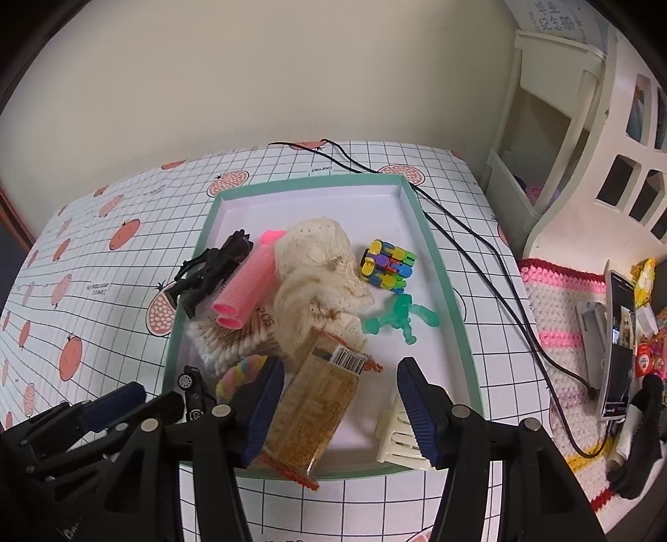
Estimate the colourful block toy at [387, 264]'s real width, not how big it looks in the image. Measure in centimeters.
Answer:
Close to 4.1 cm.
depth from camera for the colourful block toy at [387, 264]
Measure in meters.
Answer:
Looks like 0.200 m.
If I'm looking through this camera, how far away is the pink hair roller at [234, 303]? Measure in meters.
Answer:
0.153 m.
